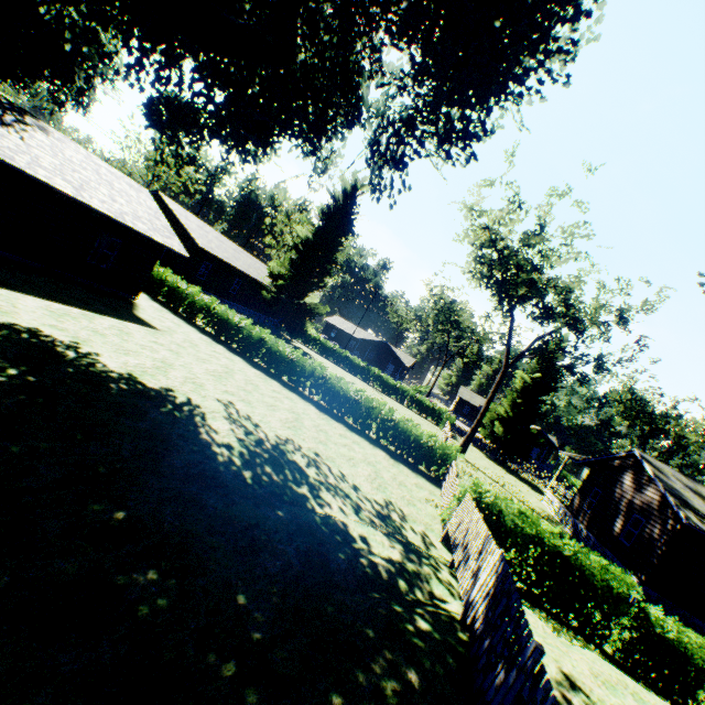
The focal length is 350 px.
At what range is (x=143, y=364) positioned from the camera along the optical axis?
11.8m

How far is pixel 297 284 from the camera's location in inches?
1495

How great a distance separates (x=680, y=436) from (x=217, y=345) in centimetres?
6248

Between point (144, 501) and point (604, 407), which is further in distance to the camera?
point (604, 407)

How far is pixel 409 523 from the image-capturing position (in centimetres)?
1116

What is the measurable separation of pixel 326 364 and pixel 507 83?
110 ft

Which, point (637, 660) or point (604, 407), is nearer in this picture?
point (637, 660)

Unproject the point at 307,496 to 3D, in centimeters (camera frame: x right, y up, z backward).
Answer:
(-118, -381, -935)

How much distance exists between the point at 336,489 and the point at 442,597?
4.21 m

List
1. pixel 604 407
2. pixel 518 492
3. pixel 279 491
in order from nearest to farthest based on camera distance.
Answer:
pixel 279 491
pixel 518 492
pixel 604 407

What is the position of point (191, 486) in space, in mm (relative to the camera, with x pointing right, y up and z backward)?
(-3201, -2655, -6992)

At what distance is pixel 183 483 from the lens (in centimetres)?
702

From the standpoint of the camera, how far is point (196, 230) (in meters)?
30.5

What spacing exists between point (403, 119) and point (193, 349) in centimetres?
1303

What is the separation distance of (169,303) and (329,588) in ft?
72.0

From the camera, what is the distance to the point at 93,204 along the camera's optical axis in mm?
15062

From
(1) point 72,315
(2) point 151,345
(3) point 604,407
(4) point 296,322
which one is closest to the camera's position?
(1) point 72,315

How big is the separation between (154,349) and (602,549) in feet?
81.9

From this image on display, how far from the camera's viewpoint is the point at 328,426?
16.7m

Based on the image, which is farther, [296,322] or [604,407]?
[604,407]

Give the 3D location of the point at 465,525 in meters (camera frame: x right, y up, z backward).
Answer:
(2.94, -4.52, -9.18)

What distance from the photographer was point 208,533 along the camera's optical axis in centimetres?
558

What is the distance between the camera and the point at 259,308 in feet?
136
